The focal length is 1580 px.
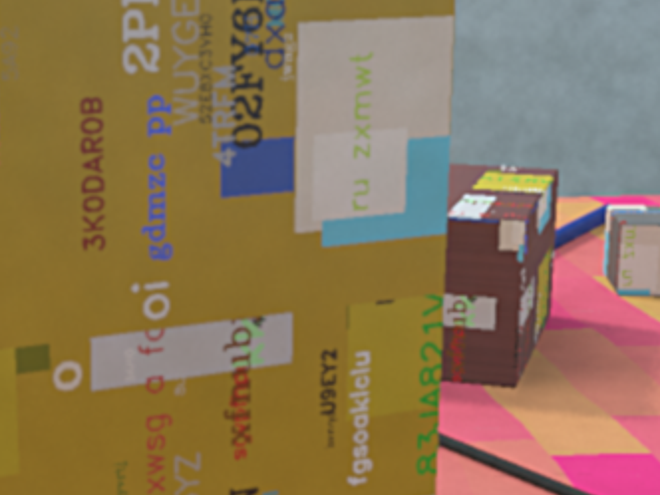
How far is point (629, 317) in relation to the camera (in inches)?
28.52

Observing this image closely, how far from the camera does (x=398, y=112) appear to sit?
26.7 cm

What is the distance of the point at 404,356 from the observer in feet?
0.912

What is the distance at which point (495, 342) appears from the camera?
24.22 inches

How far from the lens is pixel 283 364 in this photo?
0.873 ft
